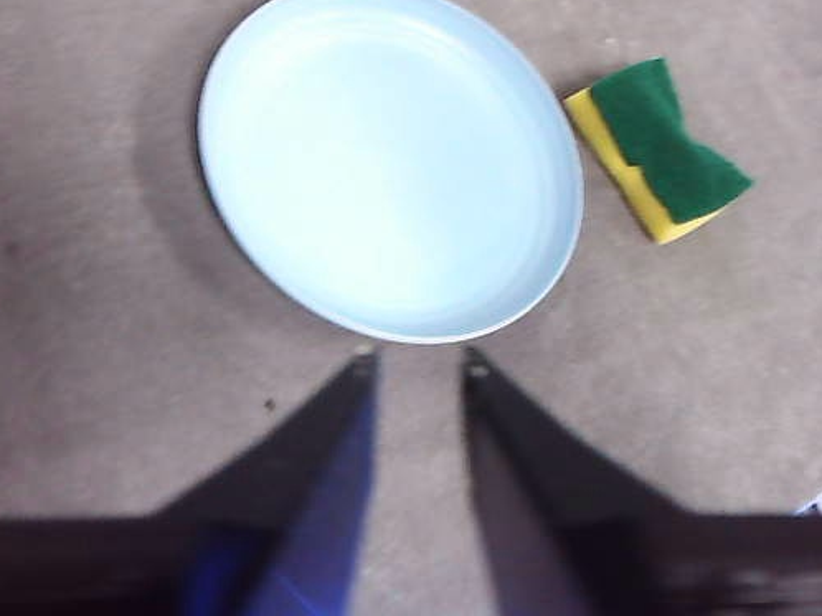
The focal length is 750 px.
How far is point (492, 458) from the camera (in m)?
0.12
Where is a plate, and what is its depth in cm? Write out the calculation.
Pixel: (392, 162)
Endpoints: (247, 18), (534, 305)
Size in the image = sqrt((534 - 247)**2 + (305 - 18)**2) = 406 px
Actual size ~ 20.5 cm
Depth = focal length * actual size / size in the image = 750 * 20.5 / 406 = 37.9 cm
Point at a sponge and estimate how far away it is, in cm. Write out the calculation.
Pixel: (674, 179)
Endpoints: (611, 75), (709, 220)
Size in the image = sqrt((709 - 611)**2 + (220 - 75)**2) = 175 px
Actual size ~ 10.4 cm
Depth = focal length * actual size / size in the image = 750 * 10.4 / 175 = 44.6 cm
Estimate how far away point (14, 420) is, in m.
0.29
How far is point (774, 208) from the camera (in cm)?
50.4
